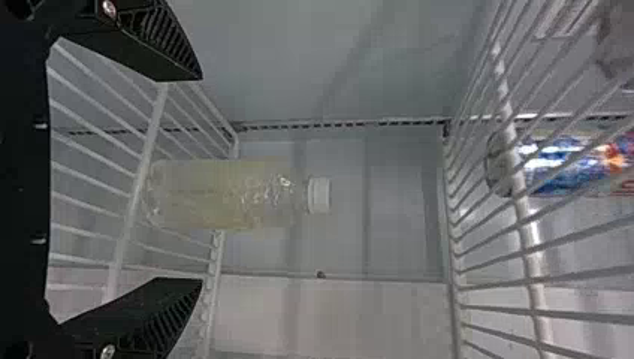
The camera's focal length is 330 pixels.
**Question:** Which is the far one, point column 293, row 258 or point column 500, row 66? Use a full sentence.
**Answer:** Of point column 293, row 258 and point column 500, row 66, the more distant from the viewpoint is point column 293, row 258.

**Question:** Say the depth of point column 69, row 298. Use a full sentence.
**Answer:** The distance between the lens and point column 69, row 298 is 0.415 meters.

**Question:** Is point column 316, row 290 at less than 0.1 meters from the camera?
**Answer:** no

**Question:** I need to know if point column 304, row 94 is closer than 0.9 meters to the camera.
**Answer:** yes

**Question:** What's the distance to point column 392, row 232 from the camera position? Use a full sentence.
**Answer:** Looking through the camera, point column 392, row 232 is about 0.403 meters away.

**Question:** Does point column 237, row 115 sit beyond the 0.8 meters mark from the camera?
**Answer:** no

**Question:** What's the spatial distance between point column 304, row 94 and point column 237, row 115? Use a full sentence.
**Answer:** The straight-line distance between point column 304, row 94 and point column 237, row 115 is 0.101 meters.

